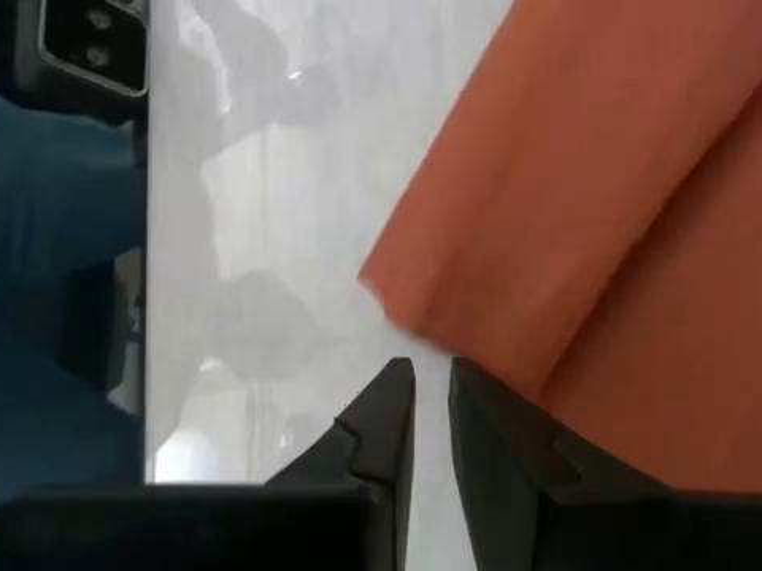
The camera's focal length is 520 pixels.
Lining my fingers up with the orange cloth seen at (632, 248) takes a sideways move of 42 mm to the right.
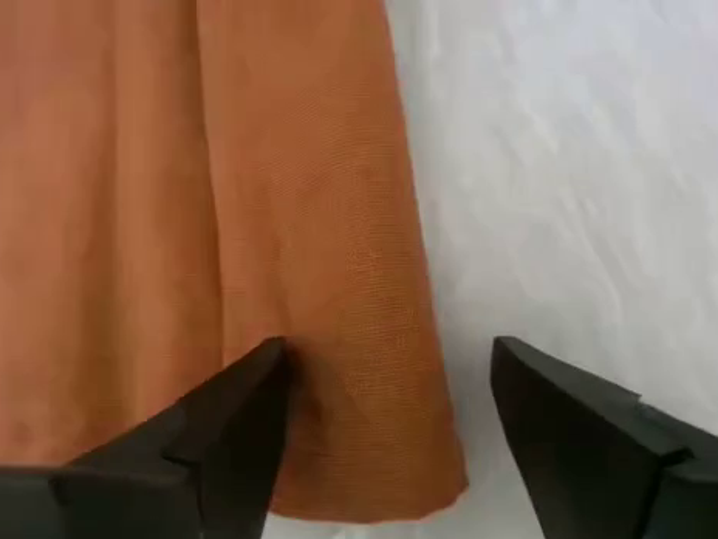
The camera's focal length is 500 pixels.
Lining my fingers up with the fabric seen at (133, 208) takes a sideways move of 65 mm to the left.
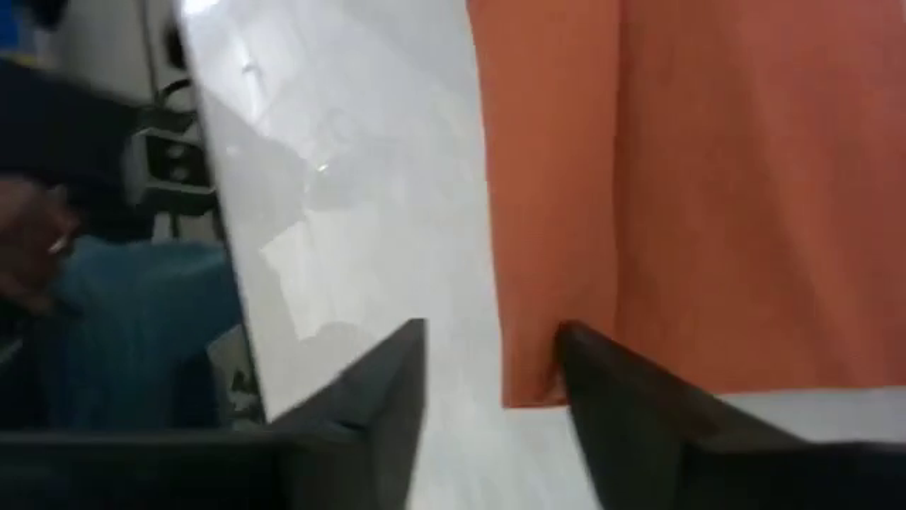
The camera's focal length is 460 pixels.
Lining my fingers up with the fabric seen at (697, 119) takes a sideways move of 62 mm to the right.
